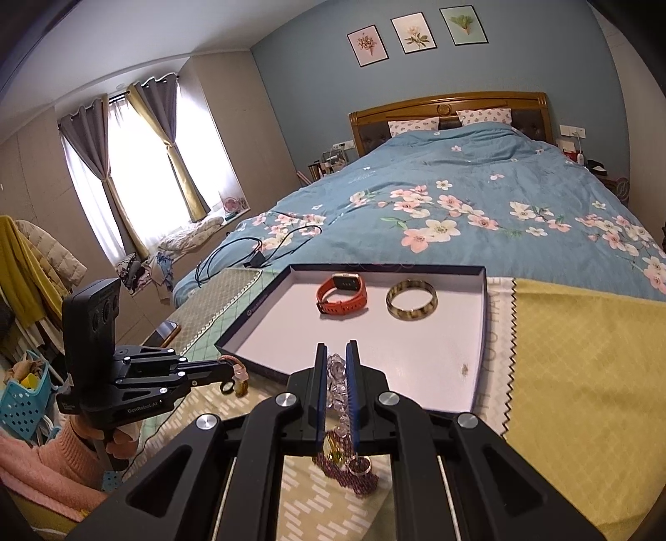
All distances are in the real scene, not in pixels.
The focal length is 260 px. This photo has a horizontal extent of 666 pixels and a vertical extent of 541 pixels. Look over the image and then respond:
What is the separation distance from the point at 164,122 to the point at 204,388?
278.8 cm

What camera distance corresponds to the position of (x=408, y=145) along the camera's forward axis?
1.607 m

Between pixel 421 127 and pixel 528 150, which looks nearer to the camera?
pixel 528 150

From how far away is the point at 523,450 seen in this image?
124 mm

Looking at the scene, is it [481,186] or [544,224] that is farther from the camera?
[481,186]

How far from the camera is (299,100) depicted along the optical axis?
223.0 centimetres

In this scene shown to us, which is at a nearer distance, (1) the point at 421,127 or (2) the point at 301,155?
(1) the point at 421,127

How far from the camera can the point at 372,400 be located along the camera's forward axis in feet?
0.276

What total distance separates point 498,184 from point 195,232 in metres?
2.290

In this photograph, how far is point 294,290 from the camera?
16.13 inches

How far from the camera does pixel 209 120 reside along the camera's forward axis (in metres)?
1.925

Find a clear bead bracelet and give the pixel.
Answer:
(338,384)

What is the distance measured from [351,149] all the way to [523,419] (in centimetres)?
267.3

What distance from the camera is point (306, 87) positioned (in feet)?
6.821

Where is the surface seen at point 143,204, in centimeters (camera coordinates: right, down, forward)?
(-185.1, -81.1, 186.9)

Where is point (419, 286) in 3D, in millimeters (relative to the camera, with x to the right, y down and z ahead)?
(110, -2, 318)

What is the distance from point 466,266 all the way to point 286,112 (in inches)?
118.00

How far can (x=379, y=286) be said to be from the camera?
0.347 meters
